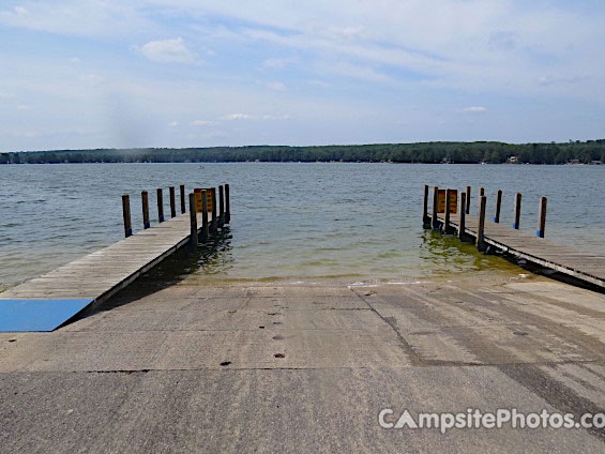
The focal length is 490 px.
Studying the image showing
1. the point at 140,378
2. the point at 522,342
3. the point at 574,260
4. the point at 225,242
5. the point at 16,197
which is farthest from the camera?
the point at 16,197

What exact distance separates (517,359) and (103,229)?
2080 centimetres

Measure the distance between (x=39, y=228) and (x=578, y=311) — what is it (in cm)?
2281

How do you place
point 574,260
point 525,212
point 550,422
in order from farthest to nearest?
1. point 525,212
2. point 574,260
3. point 550,422

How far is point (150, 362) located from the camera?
5.29m

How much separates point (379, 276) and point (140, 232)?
7.94 metres

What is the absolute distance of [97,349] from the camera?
5.74 m

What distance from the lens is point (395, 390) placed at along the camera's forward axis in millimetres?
4638

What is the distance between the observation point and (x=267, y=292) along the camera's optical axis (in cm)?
938

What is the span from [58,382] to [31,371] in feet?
1.69

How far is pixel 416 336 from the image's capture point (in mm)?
6303

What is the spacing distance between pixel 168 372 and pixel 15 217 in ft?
89.0

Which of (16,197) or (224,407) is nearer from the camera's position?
(224,407)

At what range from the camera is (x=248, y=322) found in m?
6.94

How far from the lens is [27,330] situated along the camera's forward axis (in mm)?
6423

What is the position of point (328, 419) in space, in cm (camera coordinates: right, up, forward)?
(22, -162, 412)

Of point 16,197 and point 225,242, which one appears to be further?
point 16,197

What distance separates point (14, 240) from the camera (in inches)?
782

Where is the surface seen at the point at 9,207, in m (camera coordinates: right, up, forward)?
(-20.57, 1.39, 34.60)

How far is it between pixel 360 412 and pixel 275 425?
75 centimetres

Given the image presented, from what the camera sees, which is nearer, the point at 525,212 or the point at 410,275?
the point at 410,275

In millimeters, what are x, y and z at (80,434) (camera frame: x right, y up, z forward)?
(-1759, -1646, 3910)

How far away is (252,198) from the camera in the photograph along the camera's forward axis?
41211 millimetres
